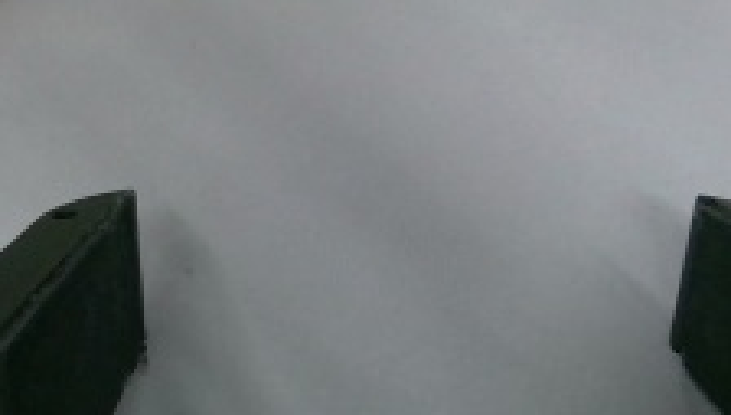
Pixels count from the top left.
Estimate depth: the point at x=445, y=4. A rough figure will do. 13 cm
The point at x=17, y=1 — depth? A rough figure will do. 13 cm
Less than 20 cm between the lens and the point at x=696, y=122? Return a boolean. True
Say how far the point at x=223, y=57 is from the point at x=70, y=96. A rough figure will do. 3 cm
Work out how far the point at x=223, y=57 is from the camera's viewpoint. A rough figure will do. 13 cm
